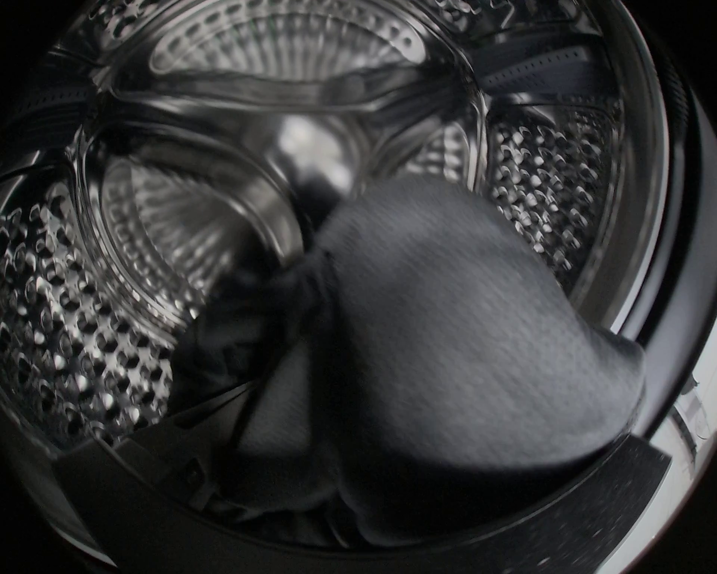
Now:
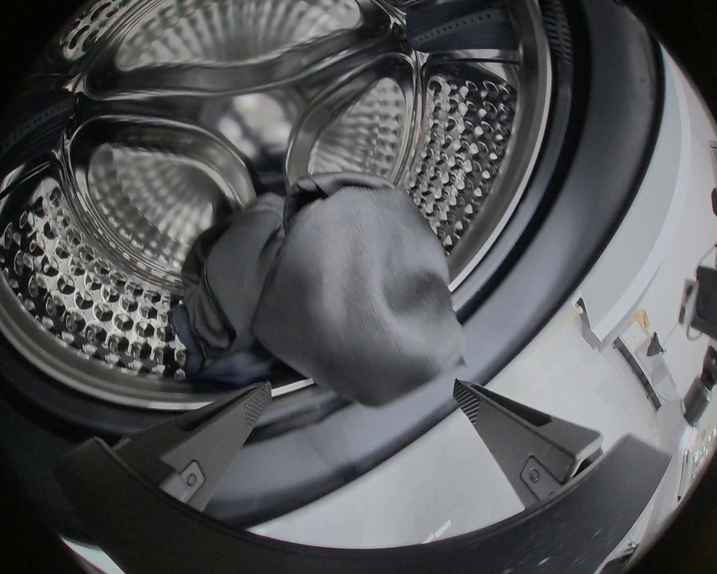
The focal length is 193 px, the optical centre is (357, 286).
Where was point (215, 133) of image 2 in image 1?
[260, 164]
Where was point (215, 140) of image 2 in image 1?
[259, 173]
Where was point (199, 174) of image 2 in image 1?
[235, 215]
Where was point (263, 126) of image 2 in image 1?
[317, 165]
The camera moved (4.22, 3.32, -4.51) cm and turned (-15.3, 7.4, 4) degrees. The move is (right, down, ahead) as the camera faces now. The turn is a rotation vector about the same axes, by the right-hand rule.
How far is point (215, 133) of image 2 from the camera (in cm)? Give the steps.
In image 1: (260, 164)
Lens distortion: too large to triangulate
Depth ≈ 13.4 cm
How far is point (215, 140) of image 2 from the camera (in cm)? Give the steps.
In image 1: (259, 173)
Lens distortion: too large to triangulate
Depth ≈ 13.9 cm
